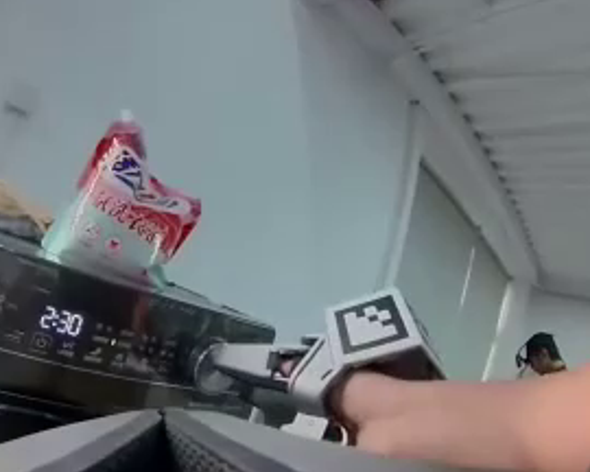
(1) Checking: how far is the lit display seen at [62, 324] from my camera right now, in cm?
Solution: about 24.7 centimeters
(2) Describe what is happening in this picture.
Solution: A hand-held gripper with a bare arm behind it reaches for the round knob on a dark appliance that has a red and white plastic pouch sitting on top.
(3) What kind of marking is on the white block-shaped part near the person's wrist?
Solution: A black and white square marker
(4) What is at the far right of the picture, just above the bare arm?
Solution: A person with dark headgear
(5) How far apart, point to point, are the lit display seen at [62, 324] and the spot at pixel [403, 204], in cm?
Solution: about 211.9 centimeters
